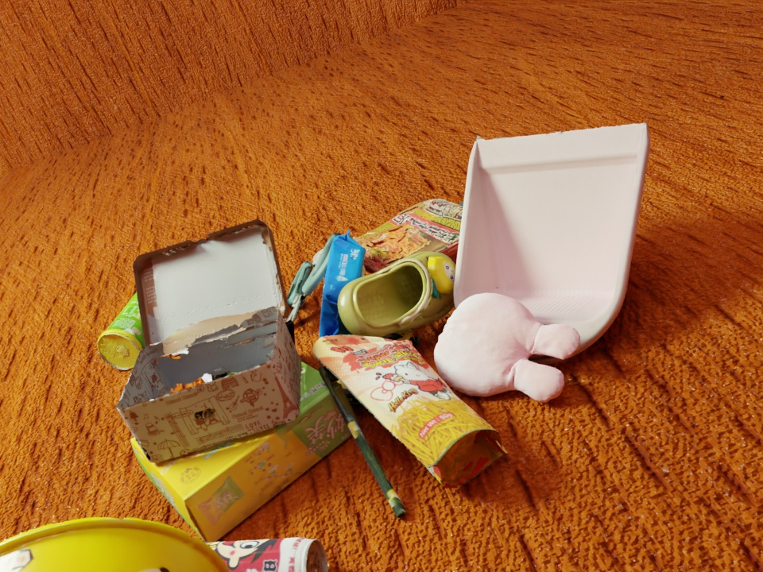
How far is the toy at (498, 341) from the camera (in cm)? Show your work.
Opposite edges: (434, 347), (578, 347)
Real size ≈ 15.7 cm
Size in the image = 578 - 434 = 144 px
Focal length ≈ 730 px
Distance from the camera = focal length * real size / size in the image = 730 * 15.7 / 144 = 79.6 cm
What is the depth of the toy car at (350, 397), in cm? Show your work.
Opposite edges: (341, 334), (415, 334)
Real size ≈ 9.1 cm
Size in the image = 415 - 341 = 74 px
Distance from the camera = focal length * real size / size in the image = 730 * 9.1 / 74 = 89.8 cm
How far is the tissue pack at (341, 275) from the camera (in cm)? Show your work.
Opposite edges: (350, 231), (330, 335)
Real size ≈ 14.3 cm
Size in the image = sqrt((350 - 330)^2 + (335 - 231)^2) = 106 px
Distance from the camera = focal length * real size / size in the image = 730 * 14.3 / 106 = 98.5 cm
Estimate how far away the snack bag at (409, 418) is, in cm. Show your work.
Opposite edges: (336, 334), (477, 474)
Real size ≈ 20.5 cm
Size in the image = sqrt((477 - 336)^2 + (474 - 334)^2) = 199 px
Distance from the camera = focal length * real size / size in the image = 730 * 20.5 / 199 = 75.2 cm
